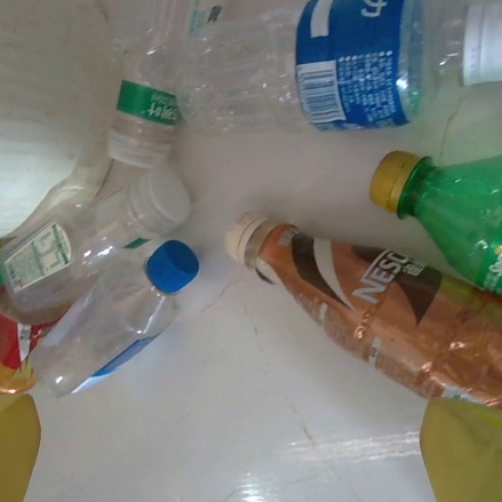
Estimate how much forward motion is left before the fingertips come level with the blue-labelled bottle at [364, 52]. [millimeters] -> The blue-labelled bottle at [364, 52] is 135 mm ahead.
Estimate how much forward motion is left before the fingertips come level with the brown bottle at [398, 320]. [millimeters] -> The brown bottle at [398, 320] is 93 mm ahead.
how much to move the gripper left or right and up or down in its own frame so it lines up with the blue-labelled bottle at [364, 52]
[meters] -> The gripper should go 0.055 m right and 0.065 m up.
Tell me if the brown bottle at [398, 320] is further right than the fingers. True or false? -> true
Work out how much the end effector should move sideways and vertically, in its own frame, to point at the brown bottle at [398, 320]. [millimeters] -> Aligning the claw with the brown bottle at [398, 320] in the gripper's own frame takes 73 mm right and 40 mm down.
